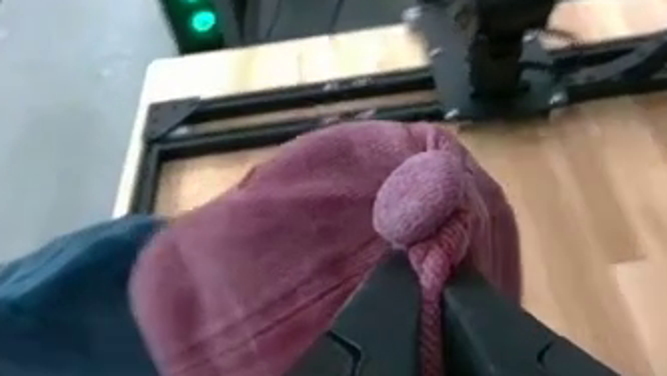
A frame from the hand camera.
Please determine whether the surface at (37, 53) is closer to the camera than the surface at (643, 217). No
Of the two, the surface at (123, 139) and the surface at (613, 367), which is closest to the camera? The surface at (613, 367)
Tell me if the surface at (169, 7) is farther away than the surface at (85, 329). Yes
Find the depth of the surface at (221, 15). 2.01 meters
What distance is there between the surface at (221, 15) and the surface at (123, 139)? 0.53 meters
